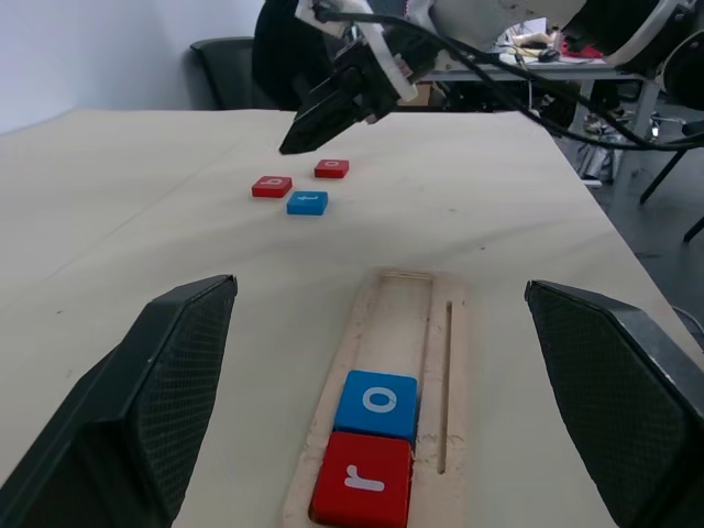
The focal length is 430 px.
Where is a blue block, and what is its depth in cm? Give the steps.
Location: (377, 406)
Endpoints: (341, 398), (417, 412)
Apparent size = sqrt((417 - 341)^2 + (412 - 398)^2) = 77 px
Physical size: about 3.0 cm
Depth = focal length * physical size / apparent size = 430 * 3.0 / 77 = 16.8 cm
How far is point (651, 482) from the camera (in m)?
0.06
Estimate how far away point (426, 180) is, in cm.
40.3
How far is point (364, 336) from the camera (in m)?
0.21
